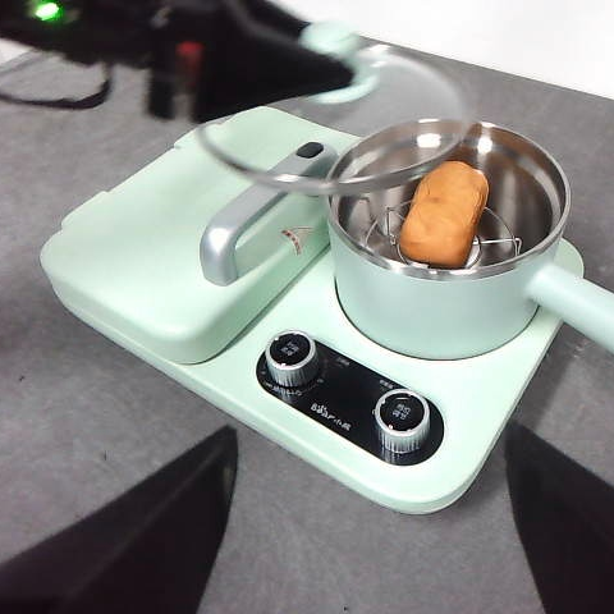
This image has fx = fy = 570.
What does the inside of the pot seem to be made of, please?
It seems to be made of shiny stainless steel.
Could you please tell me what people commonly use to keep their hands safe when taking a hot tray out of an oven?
Oven mitts
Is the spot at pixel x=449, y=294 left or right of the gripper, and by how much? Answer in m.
right 0.046
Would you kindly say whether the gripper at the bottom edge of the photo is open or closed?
It is open.
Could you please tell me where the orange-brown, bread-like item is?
It is on a wire rack inside the pot.
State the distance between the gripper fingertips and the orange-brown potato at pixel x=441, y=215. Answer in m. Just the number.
0.259
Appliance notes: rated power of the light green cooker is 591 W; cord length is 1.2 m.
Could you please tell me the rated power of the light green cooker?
591 W
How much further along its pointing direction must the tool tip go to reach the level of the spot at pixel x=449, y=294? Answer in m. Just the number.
0.212
